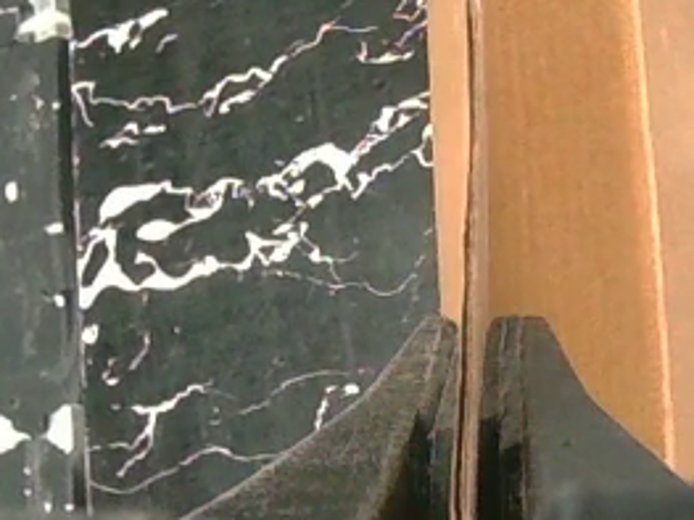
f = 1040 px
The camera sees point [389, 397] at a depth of 11.1 centimeters.
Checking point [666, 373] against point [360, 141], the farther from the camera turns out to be point [360, 141].
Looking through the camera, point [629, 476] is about 8.5 centimeters away.
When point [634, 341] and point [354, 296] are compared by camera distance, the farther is point [354, 296].
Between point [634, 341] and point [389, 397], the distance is 9.5 centimeters.
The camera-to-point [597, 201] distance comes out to 19.9 centimeters.
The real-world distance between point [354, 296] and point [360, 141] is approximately 5.0 centimeters.
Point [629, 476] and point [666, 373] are 11.1 centimeters apart.
